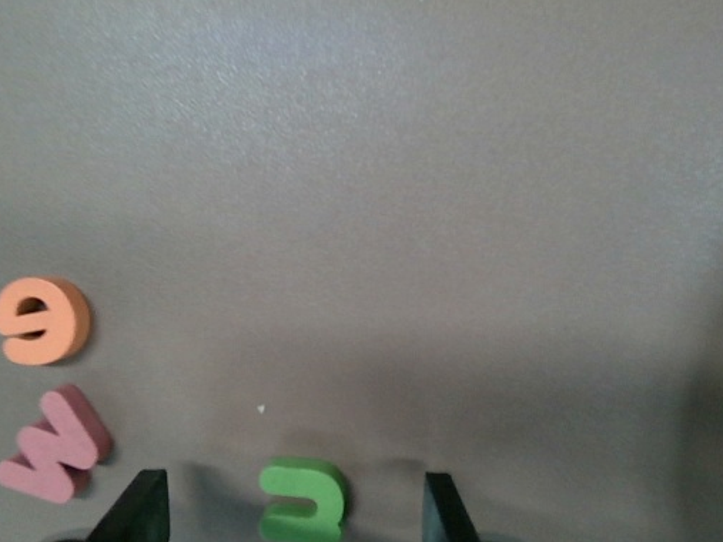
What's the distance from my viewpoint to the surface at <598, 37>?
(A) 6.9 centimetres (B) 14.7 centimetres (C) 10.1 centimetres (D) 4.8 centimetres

(B) 14.7 centimetres

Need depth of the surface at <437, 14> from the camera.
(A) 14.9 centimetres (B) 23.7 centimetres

(A) 14.9 centimetres

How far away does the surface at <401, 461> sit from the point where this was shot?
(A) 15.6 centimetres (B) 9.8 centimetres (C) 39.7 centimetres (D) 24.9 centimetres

(A) 15.6 centimetres

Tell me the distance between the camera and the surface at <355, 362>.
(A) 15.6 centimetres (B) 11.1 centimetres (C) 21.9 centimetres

(A) 15.6 centimetres

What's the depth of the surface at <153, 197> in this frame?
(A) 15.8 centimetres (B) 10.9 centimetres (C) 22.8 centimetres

(A) 15.8 centimetres

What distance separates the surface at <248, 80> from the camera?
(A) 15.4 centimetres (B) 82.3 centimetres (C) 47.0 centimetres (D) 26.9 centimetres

(A) 15.4 centimetres

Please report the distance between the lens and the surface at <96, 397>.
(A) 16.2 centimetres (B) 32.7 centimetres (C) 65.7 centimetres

(A) 16.2 centimetres

